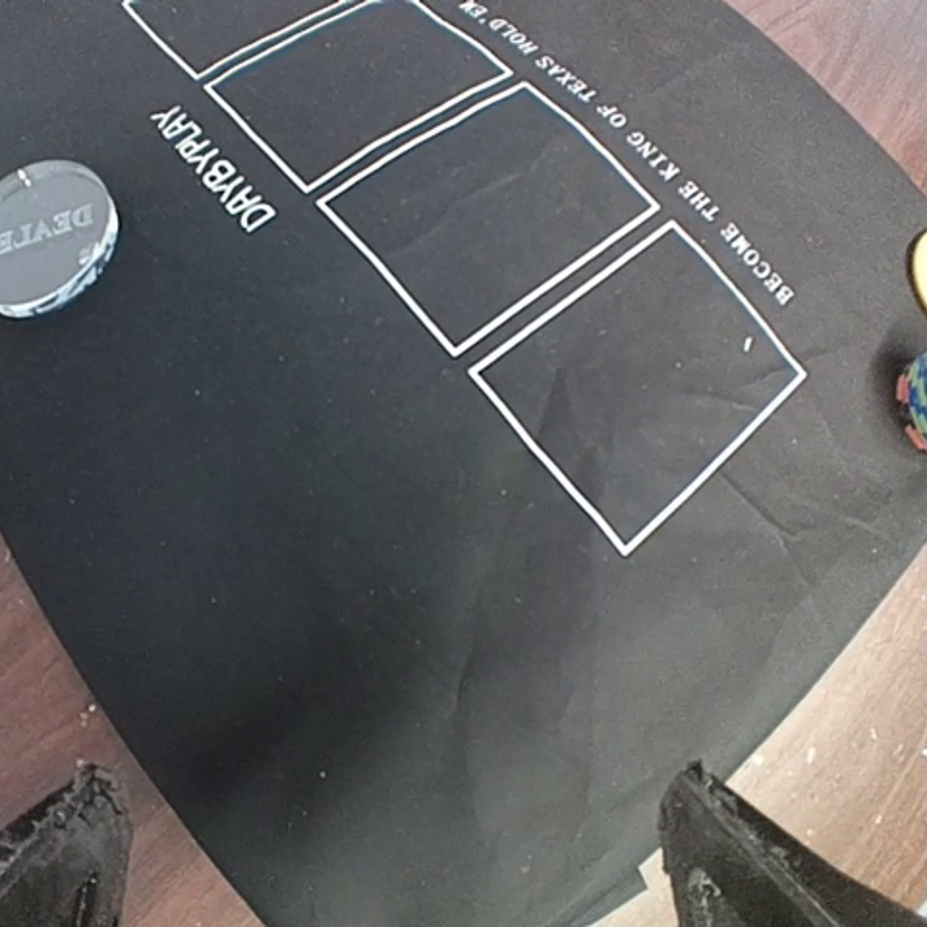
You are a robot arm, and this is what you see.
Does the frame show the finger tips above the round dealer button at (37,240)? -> no
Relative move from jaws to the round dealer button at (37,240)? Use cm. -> 12.5 to the left; 8.2 up; 14.4 forward
